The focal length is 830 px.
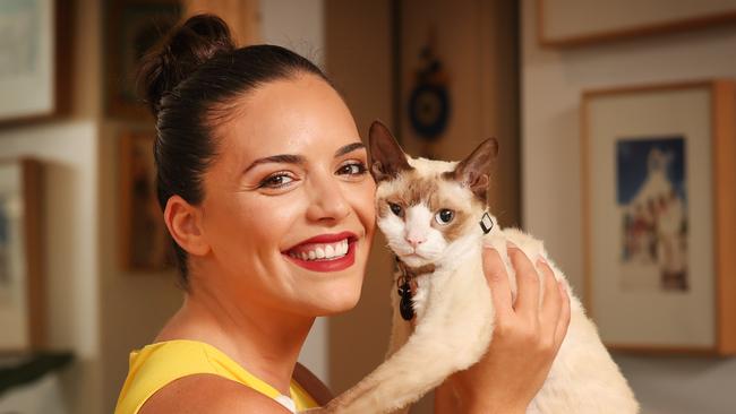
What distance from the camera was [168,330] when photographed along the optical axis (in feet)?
3.73

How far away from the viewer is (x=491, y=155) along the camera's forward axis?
111 cm

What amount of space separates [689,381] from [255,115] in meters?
1.34

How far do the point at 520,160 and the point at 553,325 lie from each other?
1.27 meters

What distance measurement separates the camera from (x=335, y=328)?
2.21 metres

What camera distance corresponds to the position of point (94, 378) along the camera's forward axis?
10.9 feet

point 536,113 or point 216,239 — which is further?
point 536,113

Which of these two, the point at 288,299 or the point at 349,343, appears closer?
the point at 288,299

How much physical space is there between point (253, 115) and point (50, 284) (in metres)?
2.70

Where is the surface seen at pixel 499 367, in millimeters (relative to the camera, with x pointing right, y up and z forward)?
(168, -204, 1058)

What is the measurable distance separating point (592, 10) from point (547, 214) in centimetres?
51

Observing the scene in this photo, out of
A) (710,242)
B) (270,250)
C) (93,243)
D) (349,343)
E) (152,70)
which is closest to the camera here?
(270,250)

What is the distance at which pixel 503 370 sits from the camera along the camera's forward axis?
1.06 metres

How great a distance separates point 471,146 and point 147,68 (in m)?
1.30

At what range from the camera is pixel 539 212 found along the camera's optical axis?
2.10 meters

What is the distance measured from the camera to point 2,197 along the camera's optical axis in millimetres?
3438

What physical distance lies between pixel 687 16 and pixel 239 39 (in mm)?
1099

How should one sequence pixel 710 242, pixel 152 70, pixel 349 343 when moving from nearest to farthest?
pixel 152 70 → pixel 710 242 → pixel 349 343

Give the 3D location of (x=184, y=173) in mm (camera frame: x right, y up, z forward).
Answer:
(-249, 45, 1121)

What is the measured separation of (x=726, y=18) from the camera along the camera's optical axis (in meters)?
1.81

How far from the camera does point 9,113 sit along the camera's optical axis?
336cm

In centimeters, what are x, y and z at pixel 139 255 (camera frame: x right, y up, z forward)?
(-92, -19, 336)

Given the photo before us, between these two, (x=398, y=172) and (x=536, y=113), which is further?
(x=536, y=113)
